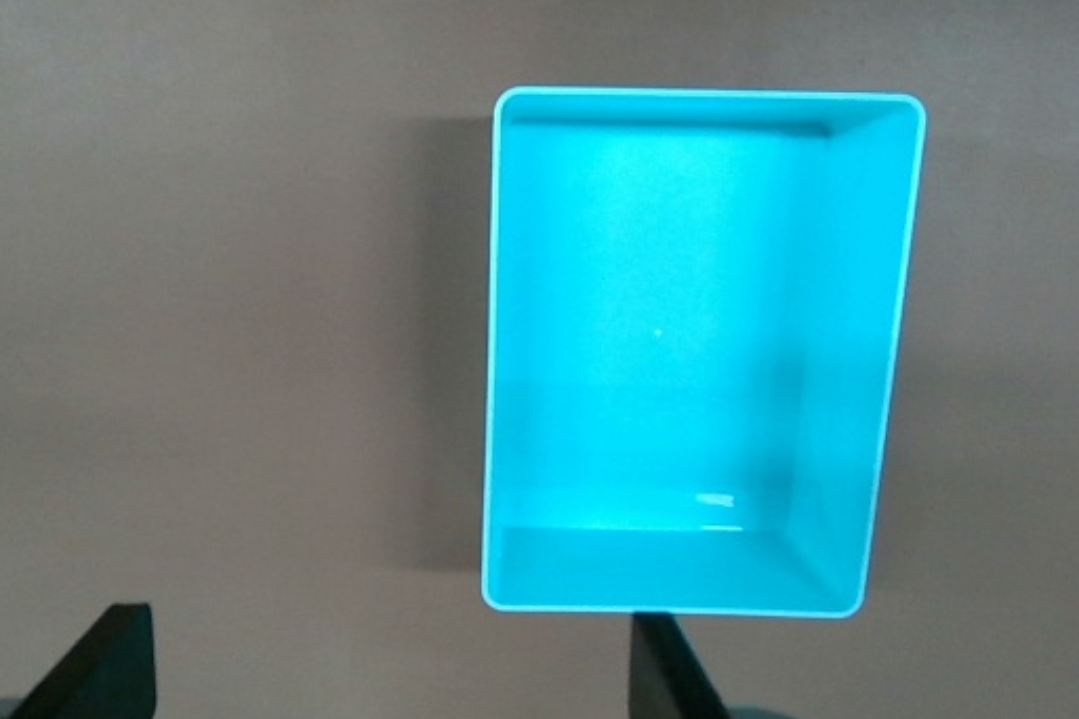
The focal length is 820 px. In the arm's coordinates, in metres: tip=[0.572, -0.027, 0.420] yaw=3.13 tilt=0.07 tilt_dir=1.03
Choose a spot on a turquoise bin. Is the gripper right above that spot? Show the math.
Turquoise bin: at (846, 352)
Going straight down, the gripper lands at: (452, 311)
Error right in the picture ~ 0.256 m
Error up in the picture ~ -0.020 m
Picture right, in the arm's axes = (cos(yaw), sin(yaw)) = (cos(3.13), sin(3.13)) = (-1.000, 0.012)
Picture up, in the arm's axes = (-sin(yaw), cos(yaw)) = (-0.012, -1.000)
Move = error right * picture right + error up * picture up = 0.256 * (-1.000, 0.012) + (-0.020) * (-0.012, -1.000) = (-0.256, 0.023) m
Target = tip + move = (0.572, -0.027) + (-0.256, 0.023) = (0.316, -0.004) m
Length of the move = sqrt((-0.256)**2 + 0.023**2) = 0.257 m
Lined up (within 0.02 m)? 0.257 >= 0.02, so no
